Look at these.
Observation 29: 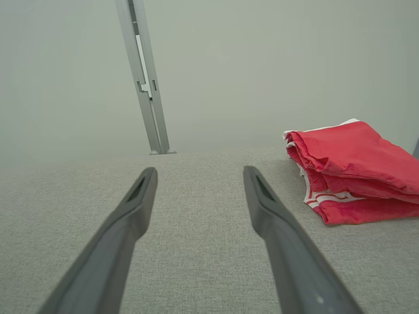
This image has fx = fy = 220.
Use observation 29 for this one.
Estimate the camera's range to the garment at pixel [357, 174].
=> ~25.2 centimetres
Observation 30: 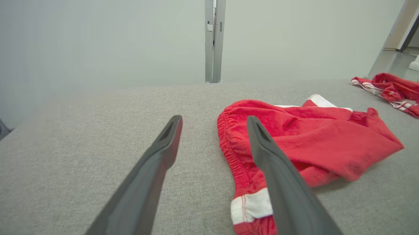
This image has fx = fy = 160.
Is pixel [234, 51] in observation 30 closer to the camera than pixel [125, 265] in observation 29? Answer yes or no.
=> No
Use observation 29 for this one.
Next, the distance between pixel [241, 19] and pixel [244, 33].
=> ~4.0 centimetres
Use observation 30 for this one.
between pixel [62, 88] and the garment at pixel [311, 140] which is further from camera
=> Pixel [62, 88]
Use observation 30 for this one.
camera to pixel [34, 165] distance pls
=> ~21.5 centimetres
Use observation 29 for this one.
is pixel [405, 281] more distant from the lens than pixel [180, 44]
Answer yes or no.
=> No
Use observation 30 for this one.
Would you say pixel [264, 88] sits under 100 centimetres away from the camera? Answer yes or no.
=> Yes
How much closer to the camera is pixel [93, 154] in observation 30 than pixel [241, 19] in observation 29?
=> 40.9 centimetres
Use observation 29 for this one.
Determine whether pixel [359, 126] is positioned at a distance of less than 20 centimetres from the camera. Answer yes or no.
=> No
